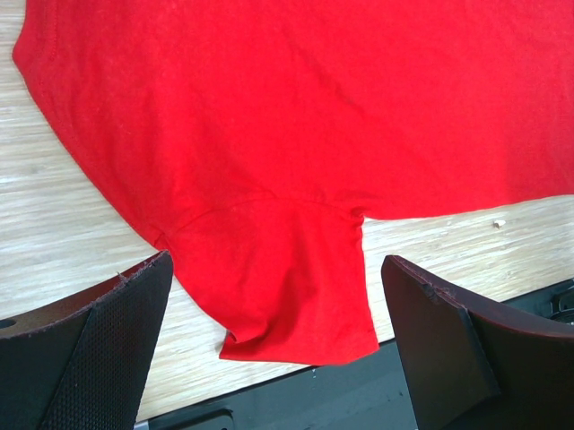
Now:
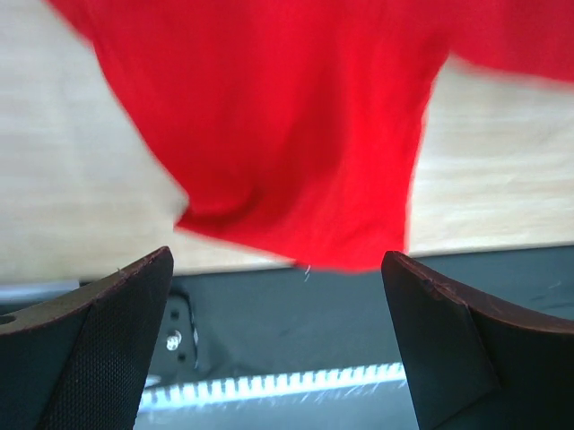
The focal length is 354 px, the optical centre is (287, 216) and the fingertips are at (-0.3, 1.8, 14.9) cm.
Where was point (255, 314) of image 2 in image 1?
[282, 416]
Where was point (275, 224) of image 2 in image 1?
[287, 338]
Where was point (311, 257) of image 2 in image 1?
[316, 357]
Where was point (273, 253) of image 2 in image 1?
[289, 359]
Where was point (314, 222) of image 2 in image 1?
[312, 331]
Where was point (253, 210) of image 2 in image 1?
[272, 331]
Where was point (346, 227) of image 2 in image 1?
[333, 331]
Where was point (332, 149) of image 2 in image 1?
[312, 281]
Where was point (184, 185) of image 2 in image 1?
[224, 325]
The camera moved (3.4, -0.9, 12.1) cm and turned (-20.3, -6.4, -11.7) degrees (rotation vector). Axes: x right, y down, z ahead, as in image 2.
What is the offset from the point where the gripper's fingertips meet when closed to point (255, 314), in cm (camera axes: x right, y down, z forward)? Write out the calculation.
In image 1: (282, 416)
Lens distortion: small
Without the rotation = (282, 416) rotated by (20.3, 6.4, 11.7) degrees = (296, 273)
Shift in x = 296 − 255 = 41 px
Pixels from centre = 296 − 287 = 9 px
Depth = (focal length × move right − pixels from centre × move ahead) / shift = (354 × 3.4 − 9 × 12.1) / 41 = (1203.6 − 108.9) / 41 = 1094.7 / 41 = 26.7 cm
Right of the camera = (x − centre x) × depth / focal length = (255 − 287) × 26.7 / 354 = -2.4 cm
Down from the camera = (y − centre y) × depth / focal length = (314 − 216) × 26.7 / 354 = 7.4 cm
From the fingertips = (right, down, depth) − fingertips = (-2.4, 7.4, 26.7) − (-0.3, 1.8, 14.9) = (-2.1, 5.6, 11.8) cm
Between the fingers? no
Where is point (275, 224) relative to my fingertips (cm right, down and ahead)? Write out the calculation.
In image 1: (287, 338)
Lens distortion: small
Without the rotation = (287, 338) rotated by (20.3, 6.4, 11.7) degrees = (315, 211)
Shift in x = 315 − 275 = 40 px
Pixels from centre = 315 − 287 = 28 px
Depth = (focal length × move right − pixels from centre × move ahead) / shift = (354 × 3.4 − 28 × 12.1) / 40 = (1203.6 − 338.8) / 40 = 864.8 / 40 = 21.6 cm
Right of the camera = (x − centre x) × depth / focal length = (275 − 287) × 21.6 / 354 = -0.7 cm
Down from the camera = (y − centre y) × depth / focal length = (224 − 216) × 21.6 / 354 = 0.5 cm
From the fingertips = (right, down, depth) − fingertips = (-0.7, 0.5, 21.6) − (-0.3, 1.8, 14.9) = (-0.4, -1.3, 6.7) cm
Between the fingers? no
